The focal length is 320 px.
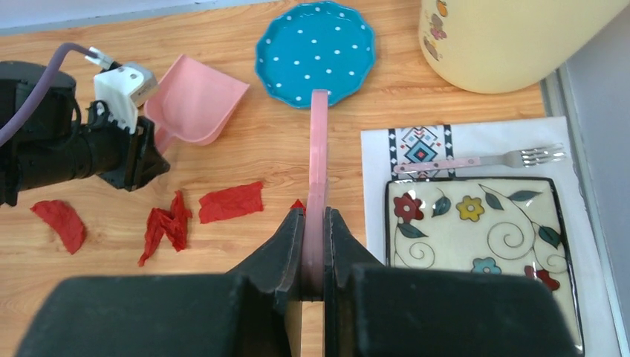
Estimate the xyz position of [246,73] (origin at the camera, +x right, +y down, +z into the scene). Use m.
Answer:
(-0.113, -0.178, 0.549)

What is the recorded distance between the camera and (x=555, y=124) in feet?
1.41

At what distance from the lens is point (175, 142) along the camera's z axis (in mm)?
536

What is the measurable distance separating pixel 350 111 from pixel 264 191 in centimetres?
18.2

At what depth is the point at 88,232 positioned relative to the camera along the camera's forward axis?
0.52m

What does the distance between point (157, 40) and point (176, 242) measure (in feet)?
1.28

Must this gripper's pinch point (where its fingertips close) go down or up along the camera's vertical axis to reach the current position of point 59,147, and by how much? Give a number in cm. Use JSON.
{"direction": "up", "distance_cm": 4.7}

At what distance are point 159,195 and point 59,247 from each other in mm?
190

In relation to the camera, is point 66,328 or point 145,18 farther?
point 145,18

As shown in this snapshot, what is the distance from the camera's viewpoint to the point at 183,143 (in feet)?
1.75

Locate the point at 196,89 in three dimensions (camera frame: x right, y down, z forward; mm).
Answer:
(-196, -148, 540)

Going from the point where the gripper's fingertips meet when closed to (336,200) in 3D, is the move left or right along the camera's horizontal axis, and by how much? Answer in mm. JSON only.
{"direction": "right", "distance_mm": 43}

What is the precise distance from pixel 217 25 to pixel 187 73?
0.380 feet

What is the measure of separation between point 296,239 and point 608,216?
473mm

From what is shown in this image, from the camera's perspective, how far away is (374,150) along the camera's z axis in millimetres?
472

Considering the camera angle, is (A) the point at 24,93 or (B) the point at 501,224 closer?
(A) the point at 24,93

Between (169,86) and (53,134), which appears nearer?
(53,134)

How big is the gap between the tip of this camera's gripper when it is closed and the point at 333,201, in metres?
0.32

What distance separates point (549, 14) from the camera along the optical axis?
0.30 metres

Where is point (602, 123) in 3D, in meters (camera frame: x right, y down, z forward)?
(0.366, -0.067, 0.398)

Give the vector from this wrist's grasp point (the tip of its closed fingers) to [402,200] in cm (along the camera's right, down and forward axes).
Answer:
(12.8, 1.4, 28.1)

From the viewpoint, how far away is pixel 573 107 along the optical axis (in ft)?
1.44

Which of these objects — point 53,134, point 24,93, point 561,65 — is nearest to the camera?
point 24,93

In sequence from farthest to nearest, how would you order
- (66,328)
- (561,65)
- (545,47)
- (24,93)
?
(561,65) → (545,47) → (24,93) → (66,328)

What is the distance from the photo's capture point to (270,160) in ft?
1.64

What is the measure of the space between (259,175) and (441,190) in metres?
0.27

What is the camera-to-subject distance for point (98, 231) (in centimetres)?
51.8
